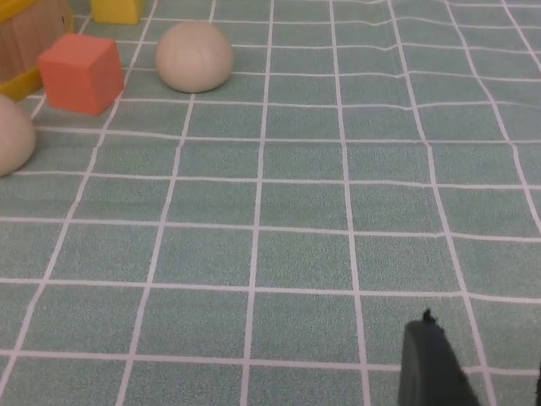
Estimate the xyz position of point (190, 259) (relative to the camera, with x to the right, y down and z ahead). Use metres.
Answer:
(-0.041, 0.029, 0.310)

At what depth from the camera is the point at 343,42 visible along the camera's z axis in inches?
17.89

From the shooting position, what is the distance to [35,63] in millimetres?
433

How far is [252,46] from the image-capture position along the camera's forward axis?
1.502 feet

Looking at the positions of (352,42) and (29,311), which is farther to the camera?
(352,42)

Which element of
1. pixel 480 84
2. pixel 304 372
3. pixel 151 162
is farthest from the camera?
pixel 480 84

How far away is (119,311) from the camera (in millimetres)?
290

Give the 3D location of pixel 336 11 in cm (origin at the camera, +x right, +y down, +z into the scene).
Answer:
(5.2, -15.1, 49.1)

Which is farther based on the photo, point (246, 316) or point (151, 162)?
point (151, 162)

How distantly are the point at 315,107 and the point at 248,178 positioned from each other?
7.7cm

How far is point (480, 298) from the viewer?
0.950 ft

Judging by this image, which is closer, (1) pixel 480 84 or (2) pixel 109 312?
(2) pixel 109 312

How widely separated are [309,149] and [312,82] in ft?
0.240

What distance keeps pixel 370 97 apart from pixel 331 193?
0.094m

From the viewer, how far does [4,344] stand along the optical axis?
28.1cm

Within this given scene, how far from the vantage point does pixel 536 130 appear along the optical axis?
14.78 inches

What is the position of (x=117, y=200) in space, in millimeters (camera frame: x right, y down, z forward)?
(-87, -2, 344)

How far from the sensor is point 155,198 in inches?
13.48

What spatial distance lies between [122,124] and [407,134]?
0.180m

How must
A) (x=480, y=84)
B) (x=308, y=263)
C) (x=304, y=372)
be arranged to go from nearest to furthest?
(x=304, y=372)
(x=308, y=263)
(x=480, y=84)

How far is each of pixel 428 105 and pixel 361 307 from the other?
0.168 metres

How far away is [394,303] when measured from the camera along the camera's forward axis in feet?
0.942

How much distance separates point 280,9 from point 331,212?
9.30 inches
